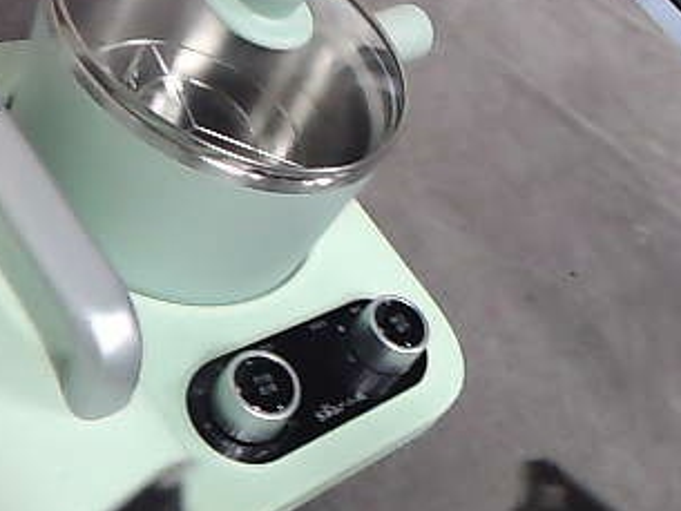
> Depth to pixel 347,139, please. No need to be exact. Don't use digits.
forty-six centimetres
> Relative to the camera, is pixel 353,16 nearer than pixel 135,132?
nope
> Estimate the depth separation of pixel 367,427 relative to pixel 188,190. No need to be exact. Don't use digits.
six centimetres
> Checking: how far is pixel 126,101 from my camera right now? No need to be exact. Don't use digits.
thirty-seven centimetres
